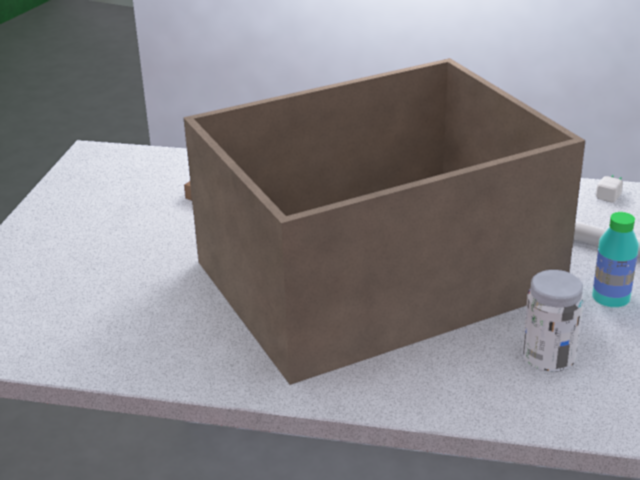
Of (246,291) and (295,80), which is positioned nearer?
(246,291)

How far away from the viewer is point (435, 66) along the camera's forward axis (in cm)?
146.3

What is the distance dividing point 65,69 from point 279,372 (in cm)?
354.5

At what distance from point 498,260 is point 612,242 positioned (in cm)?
14.6

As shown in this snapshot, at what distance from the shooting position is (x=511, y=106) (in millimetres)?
1354

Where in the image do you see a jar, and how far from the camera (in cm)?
(553, 320), 118.2 cm

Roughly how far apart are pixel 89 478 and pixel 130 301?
1.168 m

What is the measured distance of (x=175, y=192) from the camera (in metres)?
1.620

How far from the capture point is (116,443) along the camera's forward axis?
2.502m

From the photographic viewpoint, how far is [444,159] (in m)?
1.547

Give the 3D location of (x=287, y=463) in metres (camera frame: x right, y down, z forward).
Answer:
(-0.075, 0.519, 2.430)

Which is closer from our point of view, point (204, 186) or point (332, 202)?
point (204, 186)

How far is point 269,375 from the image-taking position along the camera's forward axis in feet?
4.050

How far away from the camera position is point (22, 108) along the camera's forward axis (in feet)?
13.683

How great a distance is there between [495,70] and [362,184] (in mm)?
550

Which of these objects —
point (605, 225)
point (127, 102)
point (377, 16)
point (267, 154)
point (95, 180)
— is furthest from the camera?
point (127, 102)

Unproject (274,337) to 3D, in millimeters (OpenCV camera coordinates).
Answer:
(-53, 114, 1224)

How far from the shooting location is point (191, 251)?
147.3 centimetres
